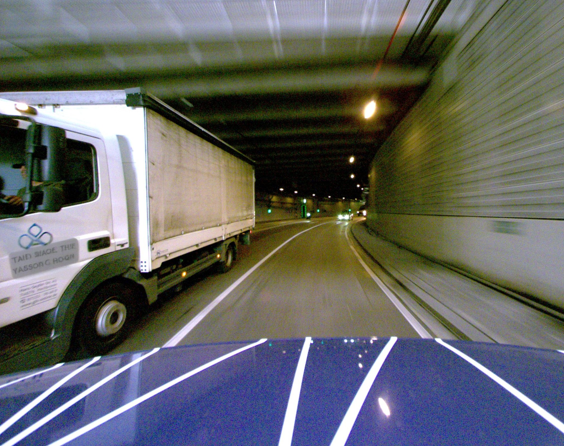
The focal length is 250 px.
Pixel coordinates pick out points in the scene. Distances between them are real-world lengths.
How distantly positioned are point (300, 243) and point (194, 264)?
7.73 m

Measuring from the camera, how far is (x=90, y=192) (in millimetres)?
2884

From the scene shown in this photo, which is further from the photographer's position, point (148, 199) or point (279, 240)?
point (279, 240)

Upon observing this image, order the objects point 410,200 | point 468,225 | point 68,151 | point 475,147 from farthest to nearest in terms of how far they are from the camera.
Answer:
point 410,200
point 468,225
point 475,147
point 68,151

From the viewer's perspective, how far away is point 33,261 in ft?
7.66

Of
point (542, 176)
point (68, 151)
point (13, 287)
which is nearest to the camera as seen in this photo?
point (13, 287)

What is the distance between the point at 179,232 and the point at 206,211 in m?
0.96

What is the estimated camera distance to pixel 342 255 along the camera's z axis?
9359 mm

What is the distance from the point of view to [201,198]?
485cm

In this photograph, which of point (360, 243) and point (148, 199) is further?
point (360, 243)

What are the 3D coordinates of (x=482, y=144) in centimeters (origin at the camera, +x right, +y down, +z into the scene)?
(377, -147, 428)

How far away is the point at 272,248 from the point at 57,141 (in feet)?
29.0

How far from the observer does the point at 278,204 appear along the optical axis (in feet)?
126

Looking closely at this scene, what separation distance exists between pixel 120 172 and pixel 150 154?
0.40 metres

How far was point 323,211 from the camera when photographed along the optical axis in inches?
2216

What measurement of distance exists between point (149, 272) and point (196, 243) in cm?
117

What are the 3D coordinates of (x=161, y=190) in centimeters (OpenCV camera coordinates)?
(-162, -45, 367)

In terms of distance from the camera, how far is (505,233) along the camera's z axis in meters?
3.83

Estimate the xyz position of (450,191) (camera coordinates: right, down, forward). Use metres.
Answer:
(3.99, -0.72, 5.52)

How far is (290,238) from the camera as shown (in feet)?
48.1

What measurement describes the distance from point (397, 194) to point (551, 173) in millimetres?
6938

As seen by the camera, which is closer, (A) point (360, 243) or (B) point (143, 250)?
(B) point (143, 250)

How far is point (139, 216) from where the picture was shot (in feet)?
11.1
